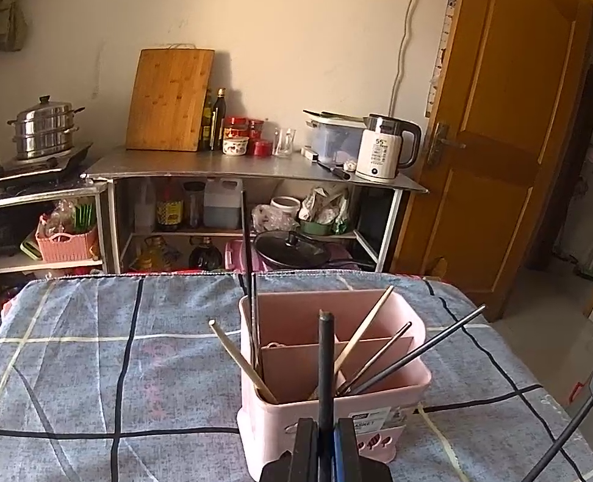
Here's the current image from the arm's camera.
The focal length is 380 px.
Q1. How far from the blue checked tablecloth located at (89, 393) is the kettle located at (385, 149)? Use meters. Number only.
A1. 1.166

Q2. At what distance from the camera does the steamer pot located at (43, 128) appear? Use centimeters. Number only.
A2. 107.1

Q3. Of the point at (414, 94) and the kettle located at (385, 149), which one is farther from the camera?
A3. point at (414, 94)

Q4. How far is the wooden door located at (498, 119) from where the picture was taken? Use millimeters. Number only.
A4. 1385

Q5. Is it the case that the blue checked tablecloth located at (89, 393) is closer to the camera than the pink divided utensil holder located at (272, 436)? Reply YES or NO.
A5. NO

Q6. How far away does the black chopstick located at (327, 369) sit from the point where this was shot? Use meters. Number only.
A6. 0.121

